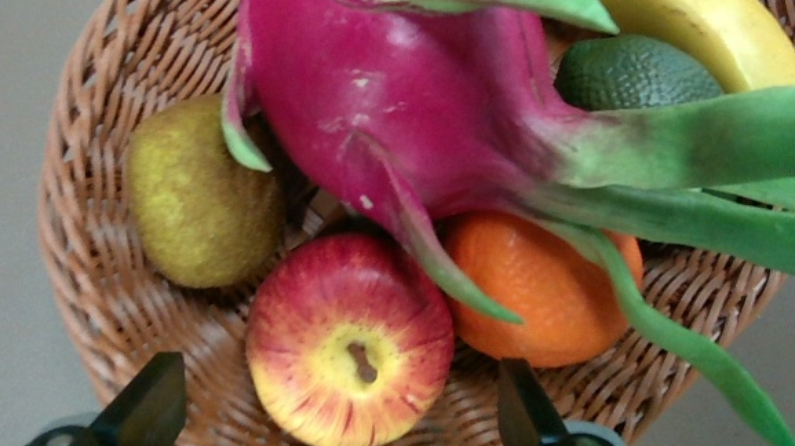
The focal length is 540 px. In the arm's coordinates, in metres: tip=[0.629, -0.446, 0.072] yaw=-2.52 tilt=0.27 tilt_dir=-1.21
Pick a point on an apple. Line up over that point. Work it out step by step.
Apple: pixel (349, 324)
Going straight down, the gripper lands at: (342, 386)
Error right in the image: about 0.003 m
Error up in the image: about 0.019 m
Image right, in the arm's axes = (cos(yaw), sin(yaw)) = (cos(-2.52), sin(-2.52)) = (-0.813, -0.582)
Image up, in the arm's axes = (-sin(yaw), cos(yaw)) = (0.582, -0.813)
Move = error right * image right + error up * image up = 0.003 * (-0.813, -0.582) + 0.019 * (0.582, -0.813) = (0.009, -0.017) m
New position = tip + move = (0.629, -0.446) + (0.009, -0.017) = (0.638, -0.463) m
Length of the move = sqrt(0.009^2 + (-0.017)^2) = 0.019 m
Lined up already (within 0.02 m)? 0.019 < 0.02, so yes
